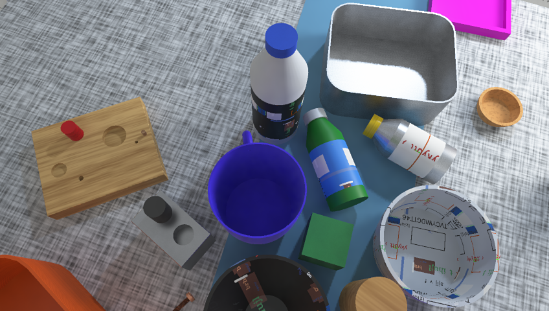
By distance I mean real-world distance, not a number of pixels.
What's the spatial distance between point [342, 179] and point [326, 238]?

7 centimetres

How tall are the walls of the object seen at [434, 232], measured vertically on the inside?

6 centimetres

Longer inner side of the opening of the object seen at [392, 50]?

16 centimetres

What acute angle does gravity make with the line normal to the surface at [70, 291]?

90 degrees

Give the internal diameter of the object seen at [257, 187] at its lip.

10 centimetres

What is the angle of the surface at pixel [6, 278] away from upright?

1 degree

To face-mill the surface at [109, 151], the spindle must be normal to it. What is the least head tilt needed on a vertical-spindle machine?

0 degrees

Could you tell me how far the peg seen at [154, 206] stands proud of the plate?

3 centimetres

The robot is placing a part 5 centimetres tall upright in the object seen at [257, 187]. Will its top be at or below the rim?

Yes

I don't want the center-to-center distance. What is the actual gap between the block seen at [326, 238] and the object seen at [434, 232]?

3 centimetres

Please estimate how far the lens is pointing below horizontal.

69 degrees

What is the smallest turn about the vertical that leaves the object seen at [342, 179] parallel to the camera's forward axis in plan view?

22 degrees

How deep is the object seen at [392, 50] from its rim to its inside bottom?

6 centimetres

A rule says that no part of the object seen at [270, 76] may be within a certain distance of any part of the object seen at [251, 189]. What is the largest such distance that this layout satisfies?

2 centimetres

